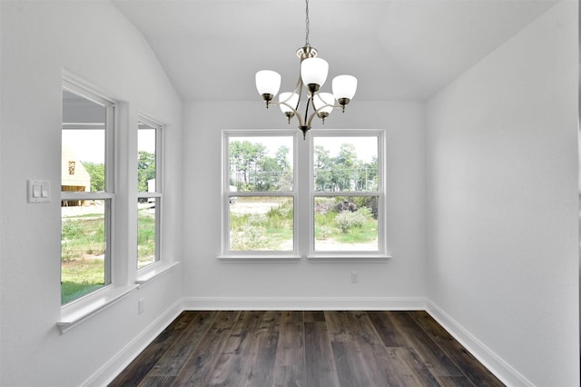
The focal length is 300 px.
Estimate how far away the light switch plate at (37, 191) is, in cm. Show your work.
Edge pixels: (38, 180), (38, 202)
Physical span ≈ 11.5 cm
Span in pixels = 202 − 180 = 22 px
Depth = focal length × physical span / span in pixels = 300 × 11.5 / 22 = 156.8 cm
